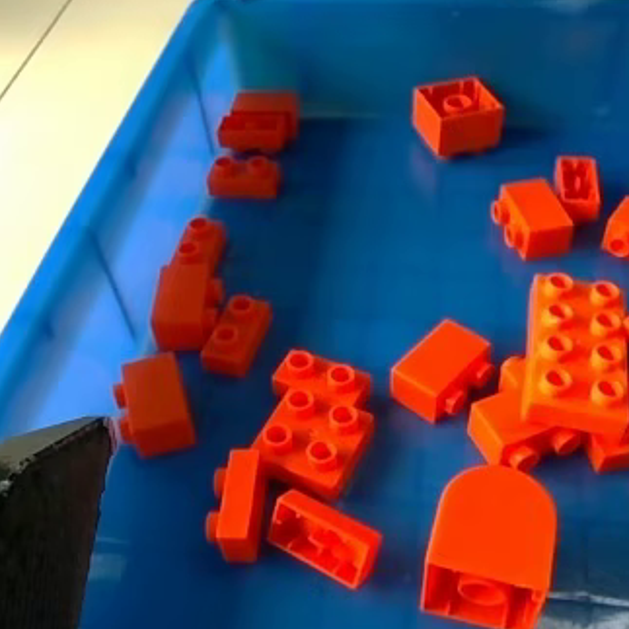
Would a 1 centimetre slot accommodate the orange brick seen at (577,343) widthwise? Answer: nope
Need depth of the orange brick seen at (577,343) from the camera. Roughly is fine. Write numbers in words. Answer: twenty-four centimetres
